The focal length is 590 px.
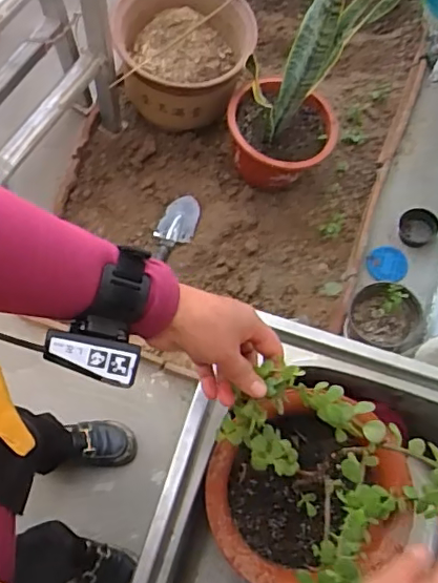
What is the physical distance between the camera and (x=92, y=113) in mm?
1555

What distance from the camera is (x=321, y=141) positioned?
1.49 meters

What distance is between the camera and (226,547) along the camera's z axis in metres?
0.58

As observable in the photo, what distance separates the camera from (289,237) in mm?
1547

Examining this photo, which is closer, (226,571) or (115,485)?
(226,571)

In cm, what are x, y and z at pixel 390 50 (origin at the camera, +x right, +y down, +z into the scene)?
(51.4, -72.5, 187.3)

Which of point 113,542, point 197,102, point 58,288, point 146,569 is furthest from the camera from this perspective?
point 197,102

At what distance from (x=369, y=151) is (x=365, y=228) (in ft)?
0.88

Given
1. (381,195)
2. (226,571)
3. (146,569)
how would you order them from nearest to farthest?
(146,569)
(226,571)
(381,195)

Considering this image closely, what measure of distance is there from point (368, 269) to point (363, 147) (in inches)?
15.31

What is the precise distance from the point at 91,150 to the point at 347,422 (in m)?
1.19

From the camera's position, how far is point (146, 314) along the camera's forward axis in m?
0.43

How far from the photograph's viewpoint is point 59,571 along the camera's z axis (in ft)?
3.48

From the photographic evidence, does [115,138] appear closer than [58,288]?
No

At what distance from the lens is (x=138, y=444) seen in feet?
4.21

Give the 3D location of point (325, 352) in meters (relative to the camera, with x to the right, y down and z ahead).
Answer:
(0.113, 0.066, 0.638)

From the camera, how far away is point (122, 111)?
5.081ft

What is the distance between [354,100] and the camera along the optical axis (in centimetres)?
174.5

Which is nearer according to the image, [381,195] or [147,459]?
[147,459]

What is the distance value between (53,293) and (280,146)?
1.16 meters

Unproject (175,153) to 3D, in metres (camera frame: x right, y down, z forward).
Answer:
(-0.115, -0.359, 1.563)

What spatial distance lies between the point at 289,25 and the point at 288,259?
75.6 centimetres

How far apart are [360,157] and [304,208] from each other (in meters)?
0.25
